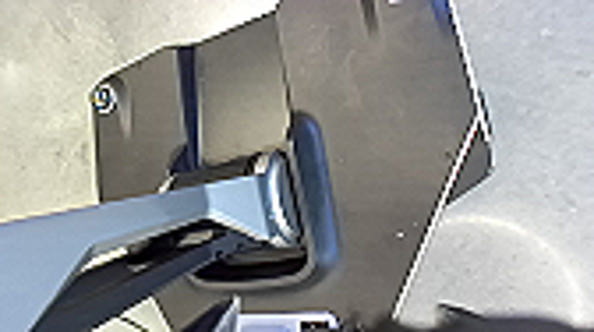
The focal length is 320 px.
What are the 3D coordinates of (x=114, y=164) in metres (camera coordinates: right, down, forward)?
(-0.342, -0.003, 0.603)

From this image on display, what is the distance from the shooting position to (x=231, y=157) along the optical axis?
1.746 feet

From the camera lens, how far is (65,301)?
0.18m

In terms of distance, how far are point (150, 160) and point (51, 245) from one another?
41.7 cm

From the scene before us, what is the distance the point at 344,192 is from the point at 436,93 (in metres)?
0.16

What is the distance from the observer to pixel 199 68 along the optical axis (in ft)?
1.93

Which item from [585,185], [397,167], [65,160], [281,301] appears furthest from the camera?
[65,160]

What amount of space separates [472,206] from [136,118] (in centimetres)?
66.6

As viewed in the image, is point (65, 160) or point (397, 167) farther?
point (65, 160)

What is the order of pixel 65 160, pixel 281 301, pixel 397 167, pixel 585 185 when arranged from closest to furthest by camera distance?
1. pixel 397 167
2. pixel 281 301
3. pixel 585 185
4. pixel 65 160

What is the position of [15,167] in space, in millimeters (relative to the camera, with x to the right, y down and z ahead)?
(-1008, 6, 1146)

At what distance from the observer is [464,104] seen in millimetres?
368

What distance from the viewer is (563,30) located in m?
0.57

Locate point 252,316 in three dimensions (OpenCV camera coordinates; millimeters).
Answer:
(-61, 213, 450)

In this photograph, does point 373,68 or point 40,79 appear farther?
point 40,79

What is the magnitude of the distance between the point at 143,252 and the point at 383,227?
0.870ft

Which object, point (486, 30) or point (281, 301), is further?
point (486, 30)

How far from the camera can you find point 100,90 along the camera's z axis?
60.0 cm

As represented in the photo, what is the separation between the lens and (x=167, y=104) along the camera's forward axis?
21.88 inches

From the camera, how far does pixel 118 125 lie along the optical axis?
1.972 ft

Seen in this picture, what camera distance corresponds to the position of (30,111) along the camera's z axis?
3.591ft

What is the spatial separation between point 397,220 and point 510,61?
441mm

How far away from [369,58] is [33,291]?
400 mm
